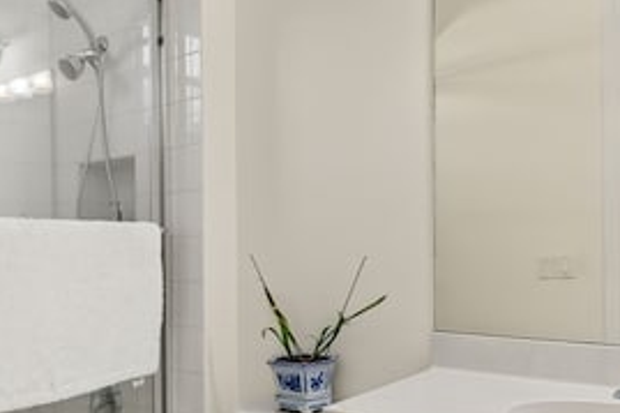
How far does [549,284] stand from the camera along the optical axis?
154cm

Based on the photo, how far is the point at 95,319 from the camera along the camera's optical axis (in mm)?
1779

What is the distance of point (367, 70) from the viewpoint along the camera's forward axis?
6.15ft

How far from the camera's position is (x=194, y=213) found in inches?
81.4

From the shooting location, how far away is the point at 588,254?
1498 millimetres

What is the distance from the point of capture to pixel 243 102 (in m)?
2.17

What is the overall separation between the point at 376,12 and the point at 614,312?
3.27 ft

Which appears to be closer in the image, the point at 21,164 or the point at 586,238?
the point at 586,238

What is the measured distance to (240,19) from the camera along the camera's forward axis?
220cm

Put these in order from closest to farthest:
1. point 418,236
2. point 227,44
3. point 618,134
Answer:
1. point 618,134
2. point 418,236
3. point 227,44

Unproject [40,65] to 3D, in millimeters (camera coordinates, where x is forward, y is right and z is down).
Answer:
(1952, -776, -397)

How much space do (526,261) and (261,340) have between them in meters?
0.87

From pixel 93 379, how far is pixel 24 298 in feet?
1.01

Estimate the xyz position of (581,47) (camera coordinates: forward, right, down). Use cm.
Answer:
(154, 62, -35)

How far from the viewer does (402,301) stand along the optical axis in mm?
1770

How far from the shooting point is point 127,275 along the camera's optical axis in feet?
6.17

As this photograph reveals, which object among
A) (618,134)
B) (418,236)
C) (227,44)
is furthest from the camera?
(227,44)

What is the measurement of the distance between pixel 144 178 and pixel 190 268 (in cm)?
32

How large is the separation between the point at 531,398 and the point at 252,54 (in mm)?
1351

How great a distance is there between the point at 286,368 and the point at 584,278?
81cm

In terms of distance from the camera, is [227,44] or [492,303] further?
[227,44]

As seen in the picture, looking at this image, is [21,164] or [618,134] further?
[21,164]

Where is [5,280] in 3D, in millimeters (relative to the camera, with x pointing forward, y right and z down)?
(1582, -730, 181)
